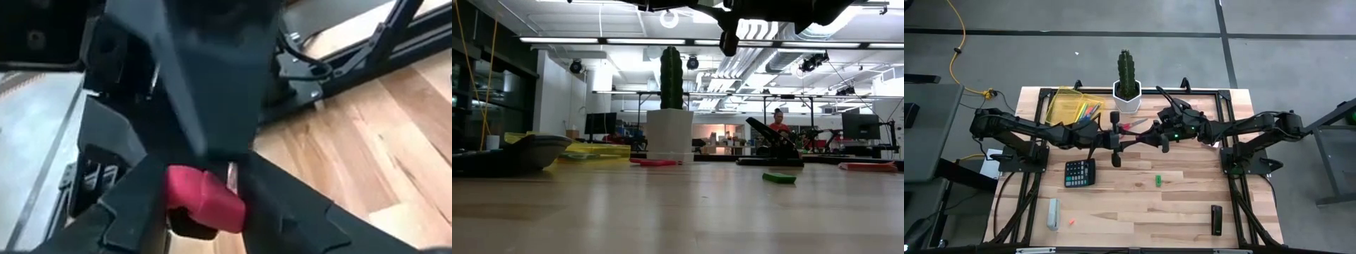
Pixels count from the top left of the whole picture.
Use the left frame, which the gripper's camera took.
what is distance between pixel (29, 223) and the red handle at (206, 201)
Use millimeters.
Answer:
Looks like 2524 mm.
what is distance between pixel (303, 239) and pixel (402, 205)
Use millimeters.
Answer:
Looks like 381 mm.
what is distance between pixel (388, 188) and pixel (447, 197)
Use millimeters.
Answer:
Looks like 51 mm.
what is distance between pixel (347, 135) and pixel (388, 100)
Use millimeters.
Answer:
Looks like 71 mm.
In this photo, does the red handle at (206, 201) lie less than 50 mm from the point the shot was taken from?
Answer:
nope
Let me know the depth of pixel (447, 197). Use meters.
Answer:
Roughly 0.403 m.
